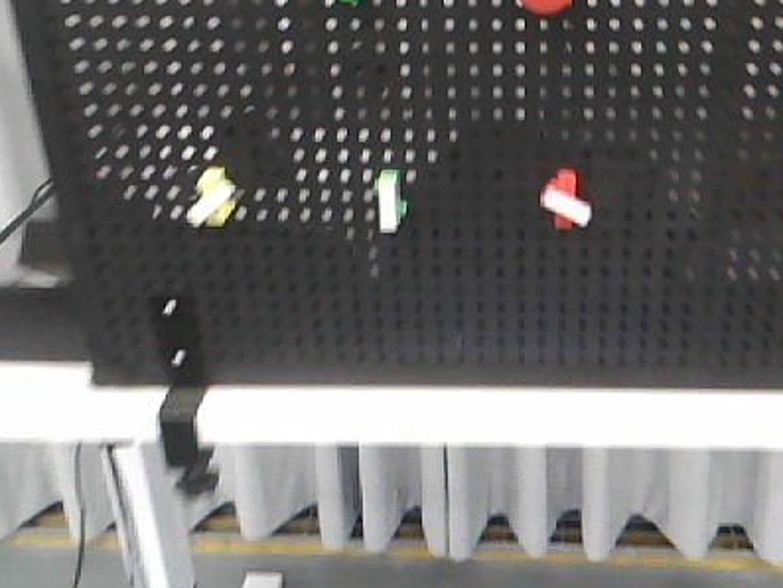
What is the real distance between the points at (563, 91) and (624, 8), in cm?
7.1
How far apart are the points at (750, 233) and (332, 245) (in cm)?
31.6
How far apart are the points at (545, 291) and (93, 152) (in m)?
0.353
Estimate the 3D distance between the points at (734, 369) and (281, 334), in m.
0.366
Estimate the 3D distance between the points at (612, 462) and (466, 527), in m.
0.289
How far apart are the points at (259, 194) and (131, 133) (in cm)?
10.2
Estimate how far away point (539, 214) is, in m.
0.727
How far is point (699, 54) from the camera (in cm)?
66.9
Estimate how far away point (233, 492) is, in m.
1.850
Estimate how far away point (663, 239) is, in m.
0.731
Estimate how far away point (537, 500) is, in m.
1.685
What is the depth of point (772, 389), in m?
0.788
